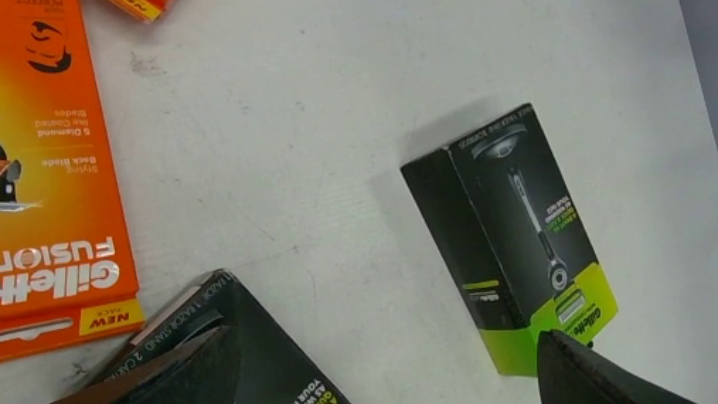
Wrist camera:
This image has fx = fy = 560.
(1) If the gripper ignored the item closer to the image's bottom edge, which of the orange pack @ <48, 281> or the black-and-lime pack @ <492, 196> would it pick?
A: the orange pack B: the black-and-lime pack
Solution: B: the black-and-lime pack
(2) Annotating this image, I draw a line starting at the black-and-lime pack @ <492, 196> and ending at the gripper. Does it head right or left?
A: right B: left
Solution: B: left
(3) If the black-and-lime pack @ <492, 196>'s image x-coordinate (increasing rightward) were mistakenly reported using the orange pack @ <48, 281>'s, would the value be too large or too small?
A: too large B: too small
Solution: B: too small
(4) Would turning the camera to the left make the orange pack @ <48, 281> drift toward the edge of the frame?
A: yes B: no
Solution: B: no
